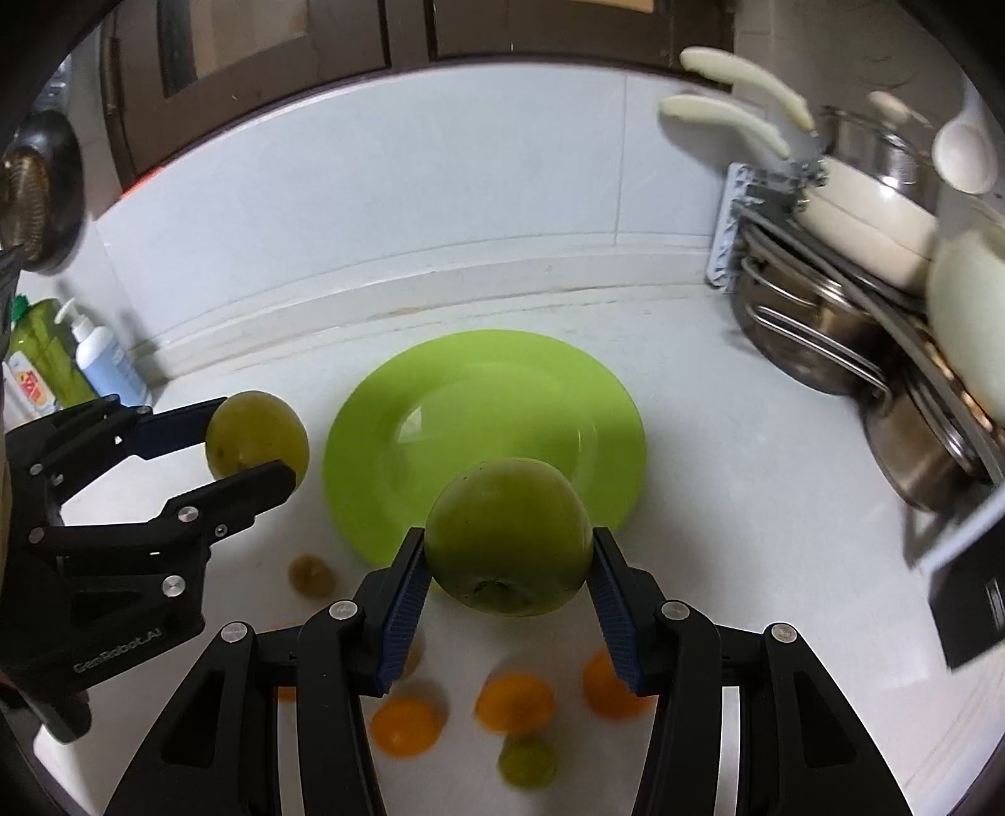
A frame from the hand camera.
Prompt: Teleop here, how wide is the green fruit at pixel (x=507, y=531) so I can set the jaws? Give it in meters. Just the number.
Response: 0.045

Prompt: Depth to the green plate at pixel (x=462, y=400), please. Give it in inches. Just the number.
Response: 11.7

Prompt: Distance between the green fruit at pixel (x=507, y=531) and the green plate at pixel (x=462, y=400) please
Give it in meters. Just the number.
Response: 0.214

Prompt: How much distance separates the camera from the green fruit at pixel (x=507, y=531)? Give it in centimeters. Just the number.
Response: 9.2

